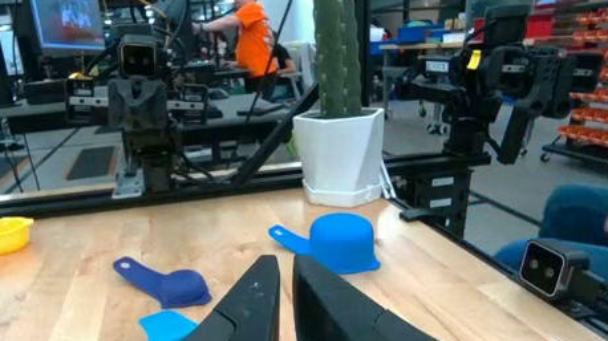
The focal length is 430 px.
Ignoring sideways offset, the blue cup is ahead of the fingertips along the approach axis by 33.3 centimetres.
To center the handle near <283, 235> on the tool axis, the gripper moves 3.6 centimetres right and 16.9 centimetres down.
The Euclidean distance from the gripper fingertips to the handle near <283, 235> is 44.9 centimetres.
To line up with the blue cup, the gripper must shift right.
